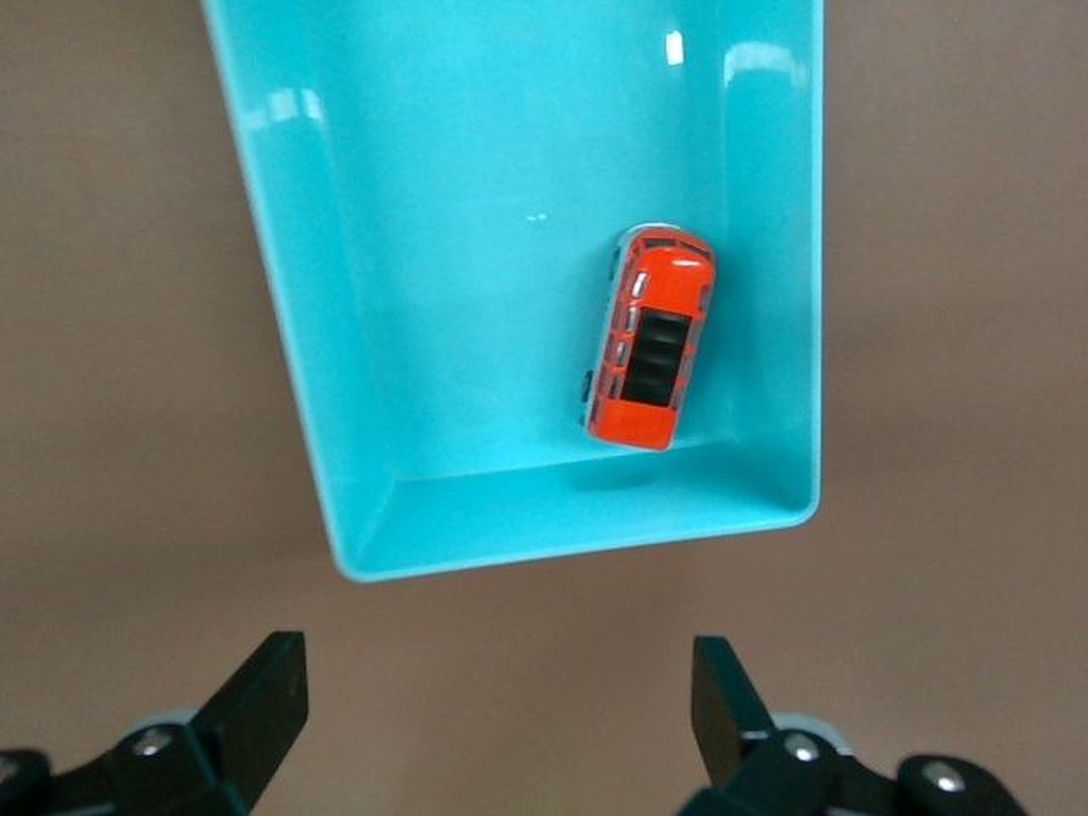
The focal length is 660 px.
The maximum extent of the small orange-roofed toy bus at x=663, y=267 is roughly 12.0 centimetres.
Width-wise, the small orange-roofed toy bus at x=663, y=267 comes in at 4.9 centimetres.
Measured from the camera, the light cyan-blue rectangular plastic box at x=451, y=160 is 35.9 centimetres away.
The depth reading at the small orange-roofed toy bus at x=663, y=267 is 33.4 centimetres.
